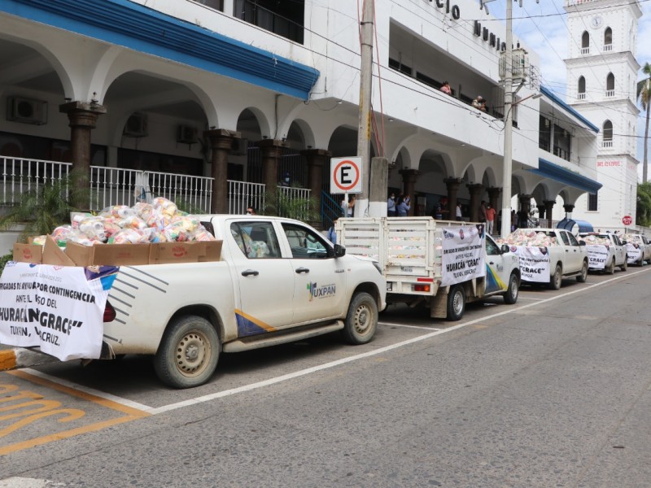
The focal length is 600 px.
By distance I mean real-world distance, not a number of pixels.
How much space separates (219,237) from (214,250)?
283mm

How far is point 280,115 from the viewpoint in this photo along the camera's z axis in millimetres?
16406

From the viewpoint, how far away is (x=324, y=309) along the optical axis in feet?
25.4

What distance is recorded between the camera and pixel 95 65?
12016 mm

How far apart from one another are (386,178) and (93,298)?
932 cm

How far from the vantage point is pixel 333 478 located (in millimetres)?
3922

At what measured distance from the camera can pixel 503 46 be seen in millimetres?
26203

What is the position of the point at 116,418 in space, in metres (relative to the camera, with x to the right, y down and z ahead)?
(-1.79, 1.50, 5.13)

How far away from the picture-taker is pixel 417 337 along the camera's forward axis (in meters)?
9.17

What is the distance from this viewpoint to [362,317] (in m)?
8.59

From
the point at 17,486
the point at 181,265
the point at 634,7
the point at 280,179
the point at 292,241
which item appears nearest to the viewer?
the point at 17,486

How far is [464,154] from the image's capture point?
2603 cm

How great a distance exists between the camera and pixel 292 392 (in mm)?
6012

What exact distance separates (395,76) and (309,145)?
332 centimetres

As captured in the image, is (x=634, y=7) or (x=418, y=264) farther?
(x=634, y=7)

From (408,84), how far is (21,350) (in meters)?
14.6

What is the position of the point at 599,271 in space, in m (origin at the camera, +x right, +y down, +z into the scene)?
(11.03, 1.10, 24.08)

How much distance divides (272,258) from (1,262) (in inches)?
227

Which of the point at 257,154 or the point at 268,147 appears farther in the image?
the point at 257,154

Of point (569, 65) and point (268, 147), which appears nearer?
point (268, 147)

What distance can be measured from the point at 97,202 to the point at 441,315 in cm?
715

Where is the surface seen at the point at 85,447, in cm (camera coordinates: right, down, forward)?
(-177, 151, 442)

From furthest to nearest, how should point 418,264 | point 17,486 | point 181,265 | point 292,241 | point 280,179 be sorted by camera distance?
1. point 280,179
2. point 418,264
3. point 292,241
4. point 181,265
5. point 17,486
